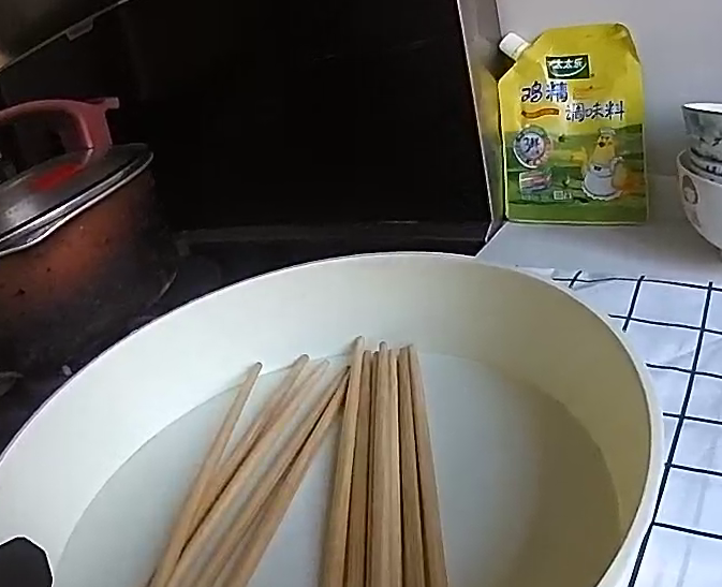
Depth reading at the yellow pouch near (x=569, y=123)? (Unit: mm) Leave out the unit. 534
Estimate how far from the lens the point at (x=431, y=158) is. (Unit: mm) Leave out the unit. 554
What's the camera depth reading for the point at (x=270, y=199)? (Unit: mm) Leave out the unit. 665
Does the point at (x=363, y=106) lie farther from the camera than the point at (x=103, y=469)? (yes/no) yes
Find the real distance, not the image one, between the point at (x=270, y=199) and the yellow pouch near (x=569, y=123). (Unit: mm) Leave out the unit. 297
